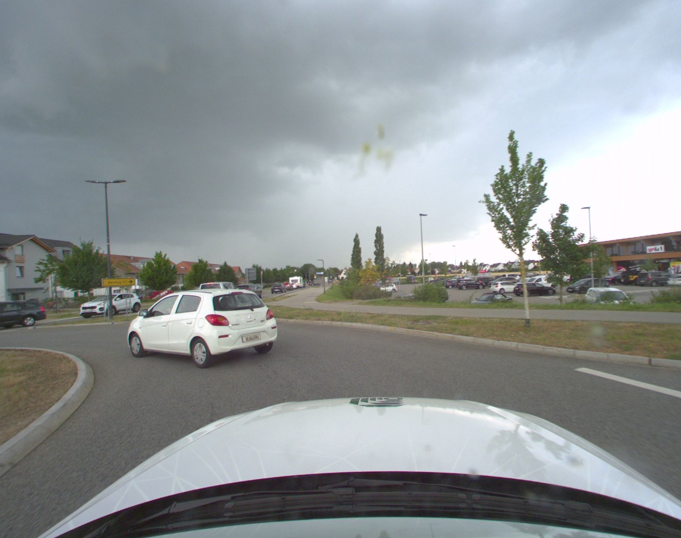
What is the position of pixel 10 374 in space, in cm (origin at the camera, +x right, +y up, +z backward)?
(-610, -196, -670)

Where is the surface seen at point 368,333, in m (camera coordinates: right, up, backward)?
(0.86, -1.87, -9.35)

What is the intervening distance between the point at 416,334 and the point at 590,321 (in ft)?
17.1

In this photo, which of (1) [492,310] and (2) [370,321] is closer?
(2) [370,321]

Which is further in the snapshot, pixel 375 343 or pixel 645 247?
pixel 645 247

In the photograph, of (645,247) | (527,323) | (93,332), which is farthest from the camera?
(645,247)

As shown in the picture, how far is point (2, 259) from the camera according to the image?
4102 cm

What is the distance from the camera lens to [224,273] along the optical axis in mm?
69063

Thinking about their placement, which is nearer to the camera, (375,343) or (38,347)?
(375,343)

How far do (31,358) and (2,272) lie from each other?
4503 cm

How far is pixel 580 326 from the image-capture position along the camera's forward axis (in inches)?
312

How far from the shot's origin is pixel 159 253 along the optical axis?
45635 millimetres

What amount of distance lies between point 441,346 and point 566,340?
263cm

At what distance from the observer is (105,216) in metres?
20.8

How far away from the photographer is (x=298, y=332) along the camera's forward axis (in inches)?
417

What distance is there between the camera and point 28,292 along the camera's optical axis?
44.0 meters

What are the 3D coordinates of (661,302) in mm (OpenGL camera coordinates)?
(12113, -1240, -11037)

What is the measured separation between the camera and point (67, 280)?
32.5 meters

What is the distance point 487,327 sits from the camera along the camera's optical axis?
28.9 feet

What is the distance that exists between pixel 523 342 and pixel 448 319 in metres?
4.14

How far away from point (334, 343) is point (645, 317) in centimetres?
937

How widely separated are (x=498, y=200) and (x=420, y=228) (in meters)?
21.0

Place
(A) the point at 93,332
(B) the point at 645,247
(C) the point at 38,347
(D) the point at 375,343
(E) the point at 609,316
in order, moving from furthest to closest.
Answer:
(B) the point at 645,247, (A) the point at 93,332, (C) the point at 38,347, (E) the point at 609,316, (D) the point at 375,343
